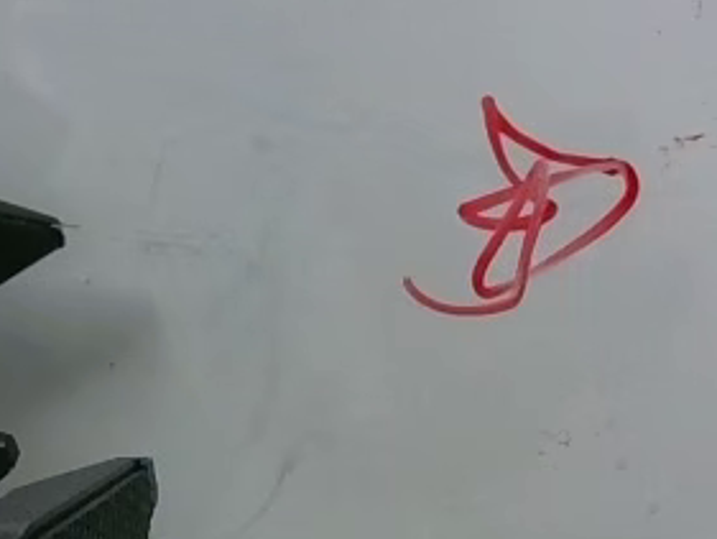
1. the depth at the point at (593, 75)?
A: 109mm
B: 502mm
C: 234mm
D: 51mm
C
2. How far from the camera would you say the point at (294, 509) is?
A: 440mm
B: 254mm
B
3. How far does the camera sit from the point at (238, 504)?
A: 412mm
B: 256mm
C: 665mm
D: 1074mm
B
